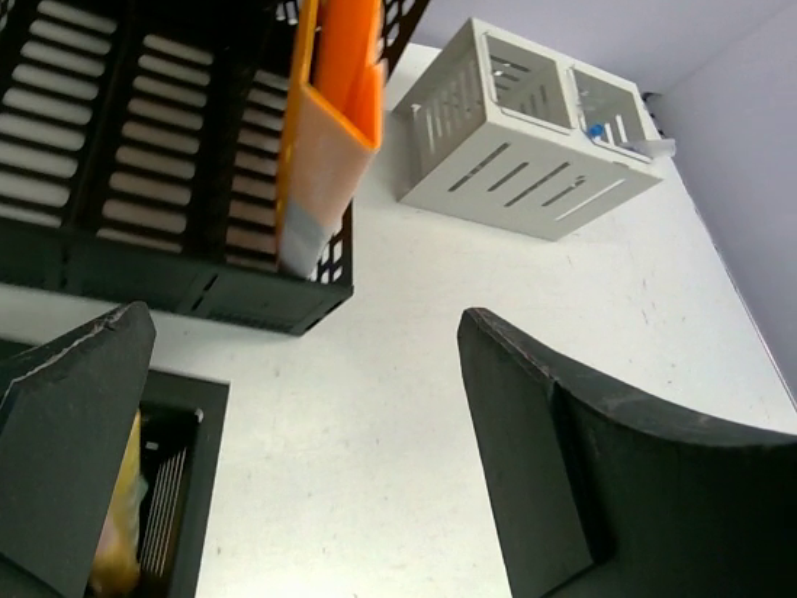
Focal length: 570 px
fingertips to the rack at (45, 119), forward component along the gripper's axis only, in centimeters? 25.3
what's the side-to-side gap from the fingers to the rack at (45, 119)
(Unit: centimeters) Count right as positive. -19.8
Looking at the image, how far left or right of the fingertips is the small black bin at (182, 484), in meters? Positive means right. -0.054
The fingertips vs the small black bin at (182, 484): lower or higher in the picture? higher
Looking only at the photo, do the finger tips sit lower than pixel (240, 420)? no
